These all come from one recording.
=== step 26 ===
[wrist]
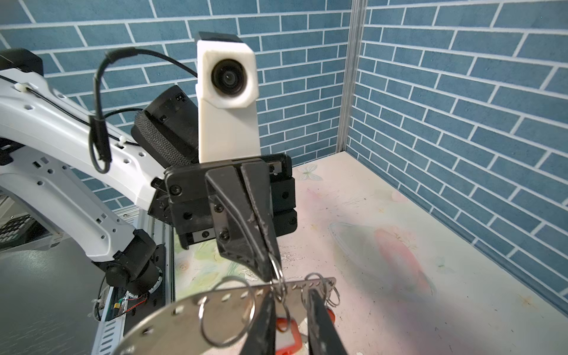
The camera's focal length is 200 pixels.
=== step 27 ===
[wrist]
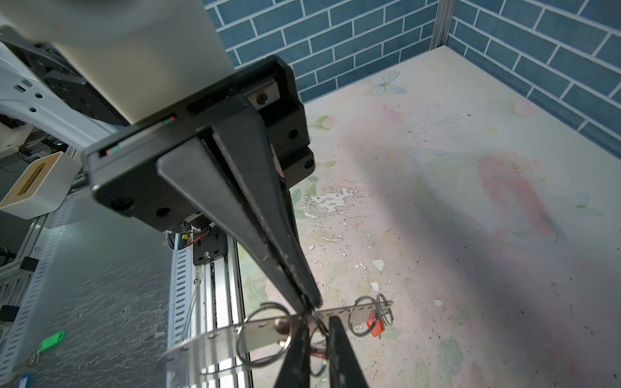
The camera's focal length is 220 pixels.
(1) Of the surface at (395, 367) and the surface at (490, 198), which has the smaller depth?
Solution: The surface at (395, 367).
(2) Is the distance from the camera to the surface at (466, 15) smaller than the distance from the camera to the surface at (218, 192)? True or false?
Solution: False.
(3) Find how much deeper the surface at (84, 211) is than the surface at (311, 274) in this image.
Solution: 52.4 cm.
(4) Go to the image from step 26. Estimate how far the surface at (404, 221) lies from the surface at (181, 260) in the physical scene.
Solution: 62.3 cm.
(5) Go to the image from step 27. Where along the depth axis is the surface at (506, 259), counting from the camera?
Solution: 34.3 cm.
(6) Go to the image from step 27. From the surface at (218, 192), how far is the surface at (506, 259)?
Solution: 43.6 cm.
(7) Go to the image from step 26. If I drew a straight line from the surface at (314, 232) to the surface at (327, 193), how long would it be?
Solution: 16.7 cm.
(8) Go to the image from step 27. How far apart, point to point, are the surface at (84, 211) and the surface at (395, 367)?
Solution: 82.9 cm.
